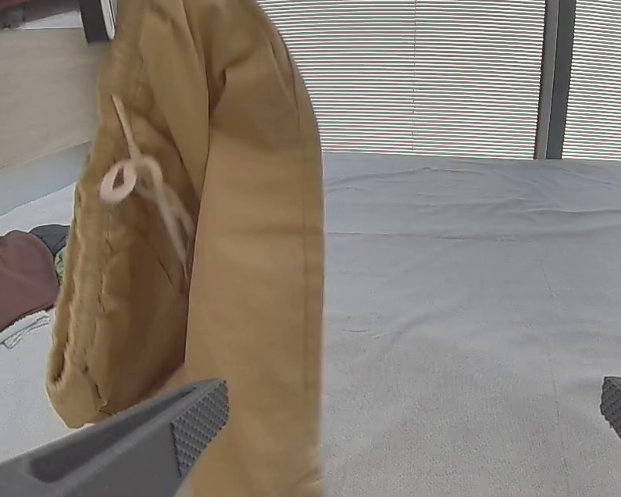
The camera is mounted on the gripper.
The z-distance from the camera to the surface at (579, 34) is 105.2 centimetres.
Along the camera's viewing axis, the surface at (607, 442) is 32.0 centimetres out.
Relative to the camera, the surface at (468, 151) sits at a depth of 144.4 centimetres.
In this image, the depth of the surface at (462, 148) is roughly 144.2 centimetres.
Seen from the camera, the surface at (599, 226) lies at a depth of 74.8 centimetres.
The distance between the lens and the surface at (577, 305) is 52.6 centimetres.
